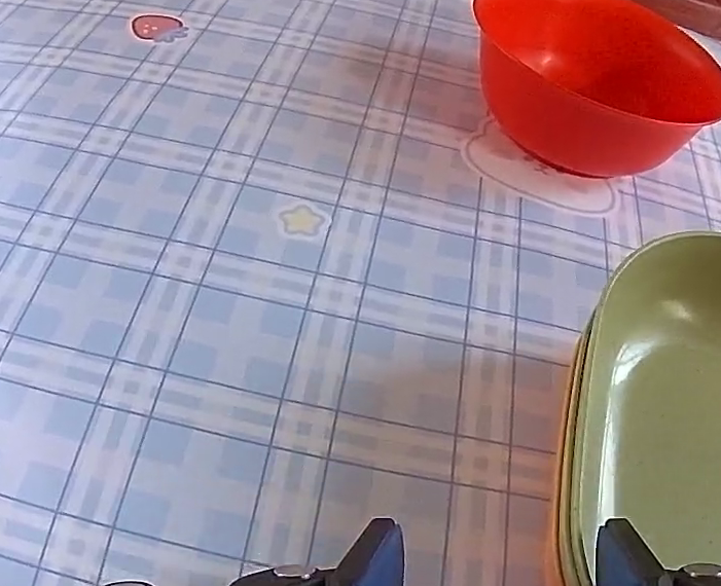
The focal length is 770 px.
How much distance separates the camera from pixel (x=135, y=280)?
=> 9.6in
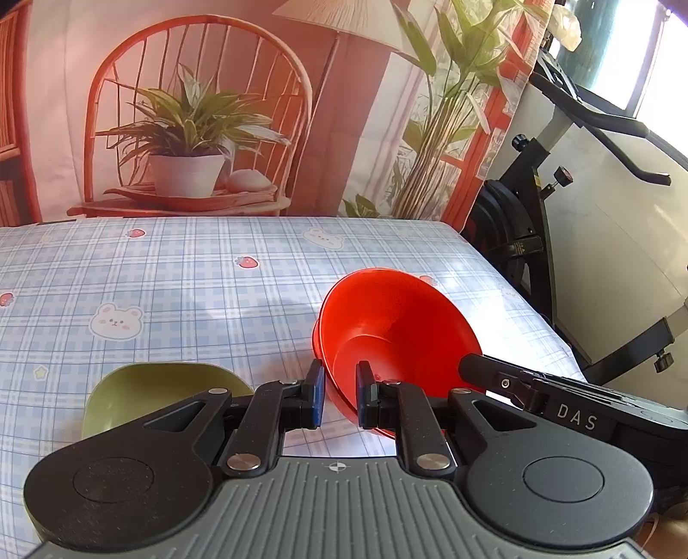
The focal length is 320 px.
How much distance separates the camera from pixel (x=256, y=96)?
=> 18.2in
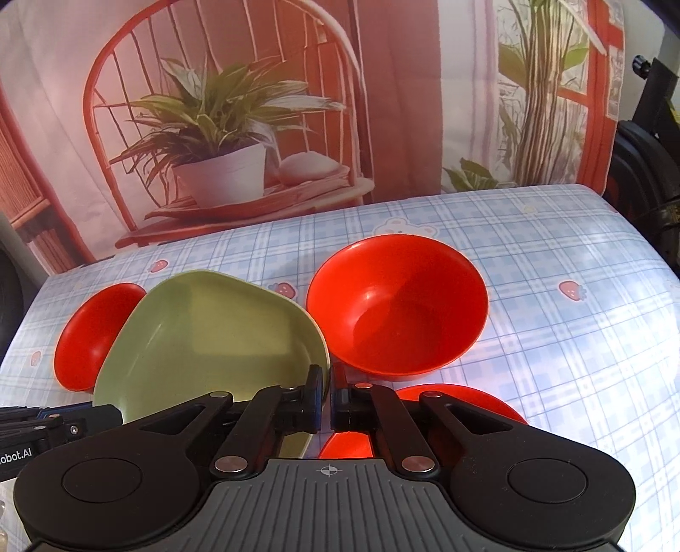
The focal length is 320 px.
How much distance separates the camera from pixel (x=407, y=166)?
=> 17.9in
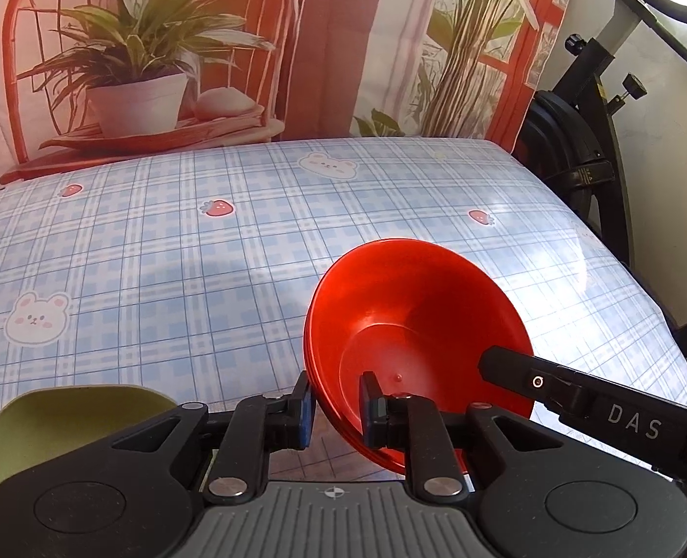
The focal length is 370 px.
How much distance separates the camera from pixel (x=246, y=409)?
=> 3.6in
